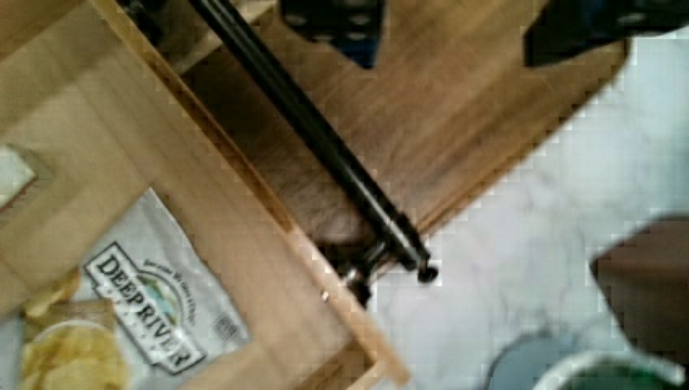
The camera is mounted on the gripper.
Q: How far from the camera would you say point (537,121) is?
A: 41.8 centimeters
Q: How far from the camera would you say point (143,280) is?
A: 34.3 centimeters
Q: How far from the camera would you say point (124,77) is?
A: 37.2 centimeters
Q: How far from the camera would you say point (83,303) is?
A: 33.2 centimeters
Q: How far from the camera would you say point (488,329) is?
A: 41.9 centimeters
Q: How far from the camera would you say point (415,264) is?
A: 33.2 centimeters
